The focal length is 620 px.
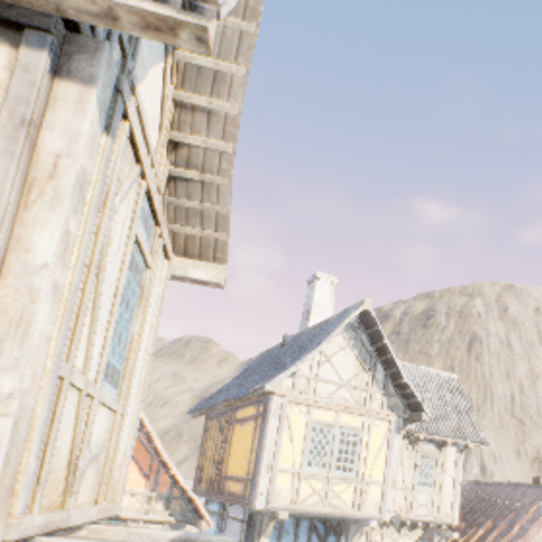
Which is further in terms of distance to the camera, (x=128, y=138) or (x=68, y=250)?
(x=128, y=138)

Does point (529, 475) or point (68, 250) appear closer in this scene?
point (68, 250)

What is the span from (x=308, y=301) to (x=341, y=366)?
223 inches

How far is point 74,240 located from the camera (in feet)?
13.7

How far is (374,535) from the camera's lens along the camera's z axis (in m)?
20.4

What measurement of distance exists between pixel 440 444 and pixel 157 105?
18023mm

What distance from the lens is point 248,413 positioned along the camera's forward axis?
18.7 meters

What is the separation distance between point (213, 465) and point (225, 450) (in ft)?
4.58

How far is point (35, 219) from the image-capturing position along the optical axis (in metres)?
3.93

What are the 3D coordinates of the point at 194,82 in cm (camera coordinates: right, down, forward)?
(-75, -204, 764)

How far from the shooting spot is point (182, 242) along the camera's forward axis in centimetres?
841

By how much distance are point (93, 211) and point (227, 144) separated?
3.68 metres

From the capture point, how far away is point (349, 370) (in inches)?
701

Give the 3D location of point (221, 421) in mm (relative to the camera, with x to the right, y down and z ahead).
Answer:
(-1570, 5264, 21550)

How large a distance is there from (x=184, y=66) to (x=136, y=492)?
12.6 meters

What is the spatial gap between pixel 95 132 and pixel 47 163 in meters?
0.41

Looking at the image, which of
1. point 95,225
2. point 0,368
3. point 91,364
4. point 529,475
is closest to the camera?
point 0,368

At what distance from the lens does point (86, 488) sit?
17.6ft

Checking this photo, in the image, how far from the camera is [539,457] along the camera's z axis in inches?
2627

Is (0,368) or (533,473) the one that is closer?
(0,368)

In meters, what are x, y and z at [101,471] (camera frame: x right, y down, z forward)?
(-1.49, 1.86, 5.86)

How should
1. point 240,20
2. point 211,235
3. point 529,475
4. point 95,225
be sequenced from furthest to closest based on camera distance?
1. point 529,475
2. point 211,235
3. point 240,20
4. point 95,225

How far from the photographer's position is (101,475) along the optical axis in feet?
19.3
